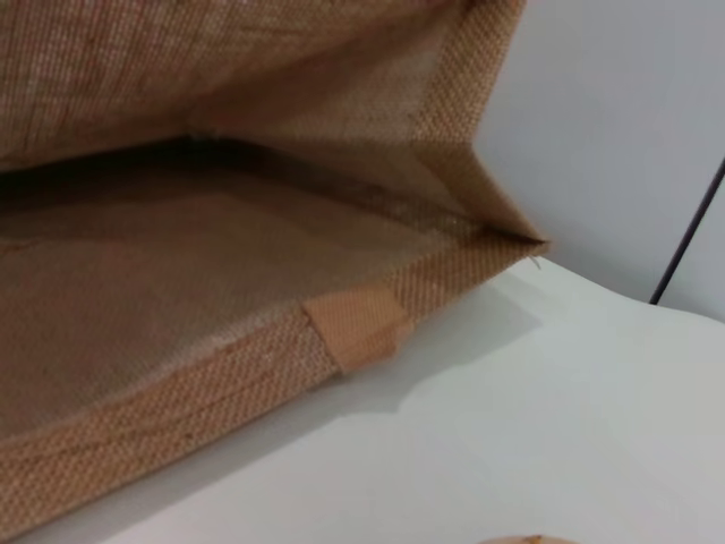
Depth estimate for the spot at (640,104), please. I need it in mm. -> 360 mm
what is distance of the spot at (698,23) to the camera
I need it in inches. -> 13.1 in
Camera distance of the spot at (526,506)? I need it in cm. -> 22.1 cm
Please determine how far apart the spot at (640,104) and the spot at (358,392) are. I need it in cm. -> 22.2 cm
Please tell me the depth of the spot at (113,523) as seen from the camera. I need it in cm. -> 19.3 cm
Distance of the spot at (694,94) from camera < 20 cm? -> No
